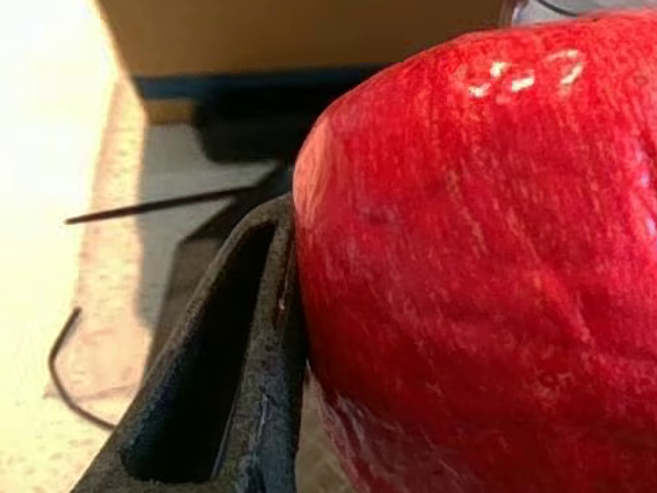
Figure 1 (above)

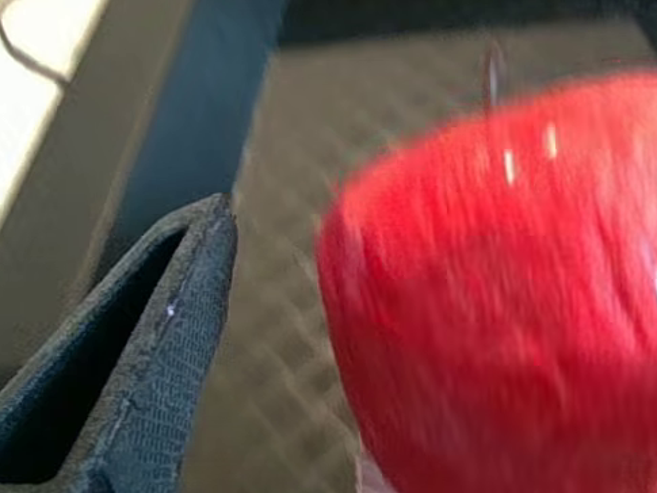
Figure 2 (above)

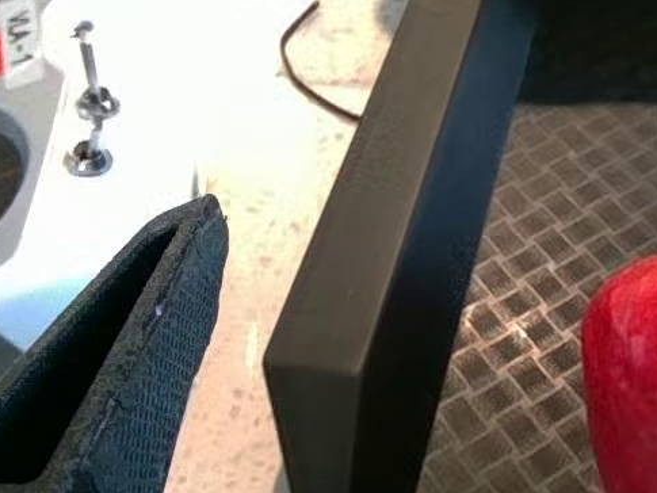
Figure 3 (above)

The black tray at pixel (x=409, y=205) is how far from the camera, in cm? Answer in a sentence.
The distance between the lens and the black tray at pixel (x=409, y=205) is 23.6 centimetres.
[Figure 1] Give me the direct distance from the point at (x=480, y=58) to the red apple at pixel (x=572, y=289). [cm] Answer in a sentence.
As the crow flies, the point at (x=480, y=58) to the red apple at pixel (x=572, y=289) is 2.7 centimetres.
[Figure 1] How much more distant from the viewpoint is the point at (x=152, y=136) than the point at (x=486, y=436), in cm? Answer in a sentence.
The distance from the camera to the point at (x=152, y=136) exceeds that to the point at (x=486, y=436) by 36.9 centimetres.
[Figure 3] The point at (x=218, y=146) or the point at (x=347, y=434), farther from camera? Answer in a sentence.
For the point at (x=218, y=146) versus the point at (x=347, y=434), the deeper object is the point at (x=218, y=146).
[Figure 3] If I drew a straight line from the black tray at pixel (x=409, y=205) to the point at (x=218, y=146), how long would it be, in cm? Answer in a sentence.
The vector from the black tray at pixel (x=409, y=205) to the point at (x=218, y=146) has a length of 10.4 centimetres.
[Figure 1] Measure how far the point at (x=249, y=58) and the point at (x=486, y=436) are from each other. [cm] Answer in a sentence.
The Euclidean distance from the point at (x=249, y=58) to the point at (x=486, y=436) measures 35.3 centimetres.
